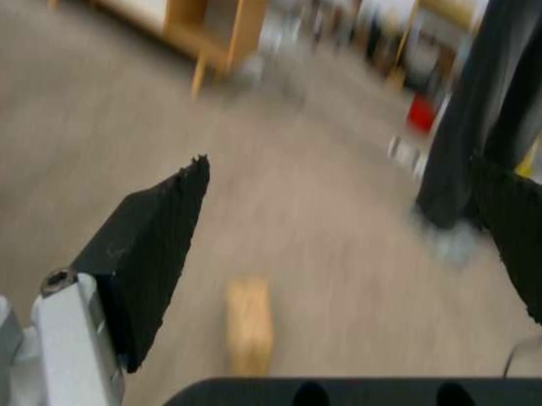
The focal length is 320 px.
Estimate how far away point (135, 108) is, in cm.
112.7
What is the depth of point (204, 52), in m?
1.276
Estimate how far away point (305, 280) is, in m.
0.875
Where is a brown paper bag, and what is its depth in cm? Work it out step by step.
Pixel: (249, 326)
Edge pixels: (225, 326), (273, 326)
Size in the image = 273 - 225 = 48 px
Actual size ≈ 9.2 cm
Distance = focal length * actual size / size in the image = 320 * 9.2 / 48 = 61.3 cm
